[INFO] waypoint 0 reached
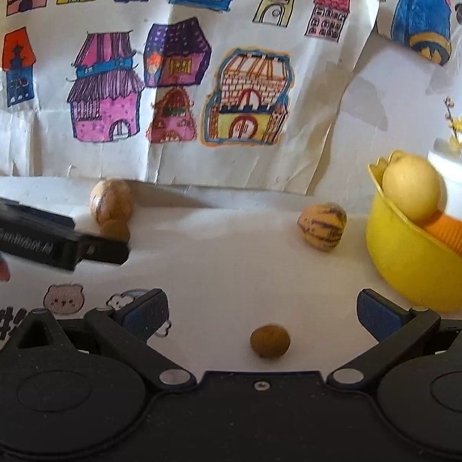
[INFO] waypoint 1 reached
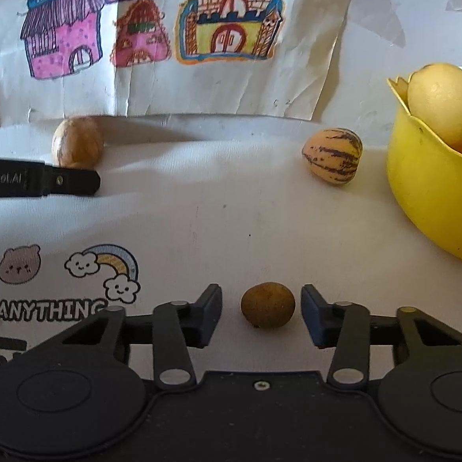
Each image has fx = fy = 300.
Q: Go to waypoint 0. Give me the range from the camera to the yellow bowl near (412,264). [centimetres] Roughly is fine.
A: About 24 cm
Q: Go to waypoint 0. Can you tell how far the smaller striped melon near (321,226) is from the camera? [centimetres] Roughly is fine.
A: About 30 cm
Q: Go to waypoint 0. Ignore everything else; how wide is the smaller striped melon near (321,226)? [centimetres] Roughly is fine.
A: About 5 cm
